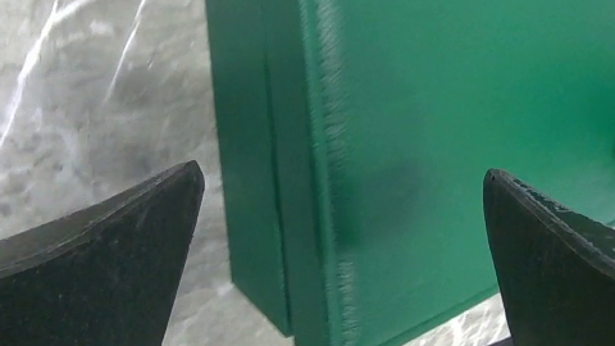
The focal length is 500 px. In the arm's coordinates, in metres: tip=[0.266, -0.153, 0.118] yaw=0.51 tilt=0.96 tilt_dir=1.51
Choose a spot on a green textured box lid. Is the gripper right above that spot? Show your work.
Green textured box lid: at (405, 49)
Going straight down, the gripper lands at: (290, 160)
Offset right in the image ~ 0.040 m
Offset up in the image ~ 0.038 m
Image right, in the arm's axes = (cos(yaw), sin(yaw)) = (cos(0.51), sin(0.51)) = (0.873, 0.488)
Image up, in the arm's axes = (-sin(yaw), cos(yaw)) = (-0.488, 0.873)
Move = offset right * image right + offset up * image up = 0.040 * (0.873, 0.488) + 0.038 * (-0.488, 0.873) = (0.016, 0.053) m
Goal = tip + move = (0.266, -0.153) + (0.016, 0.053) = (0.282, -0.100) m
Length of the move = sqrt(0.016**2 + 0.053**2) = 0.055 m
Lined up (within 0.02 m)? 0.055 >= 0.02, so no
